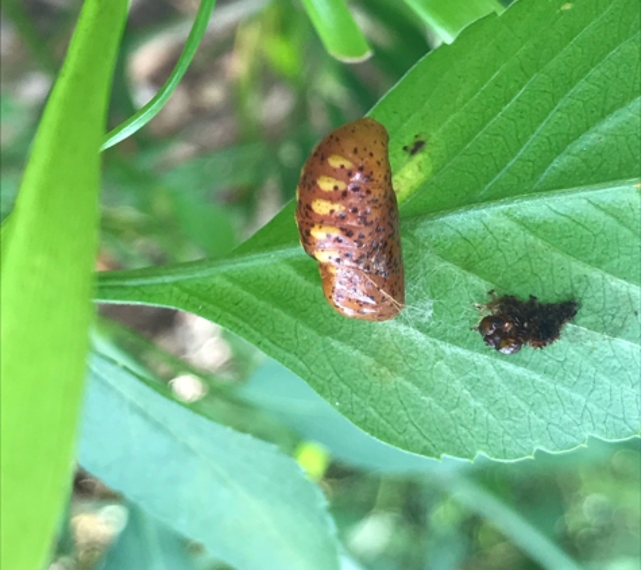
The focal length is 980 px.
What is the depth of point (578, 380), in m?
0.071
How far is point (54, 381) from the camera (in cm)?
4.6
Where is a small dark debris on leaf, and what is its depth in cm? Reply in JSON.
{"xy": [522, 322], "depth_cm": 7.0}
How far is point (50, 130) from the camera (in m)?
0.050
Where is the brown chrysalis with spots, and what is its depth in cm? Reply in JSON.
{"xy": [354, 222], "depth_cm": 7.1}
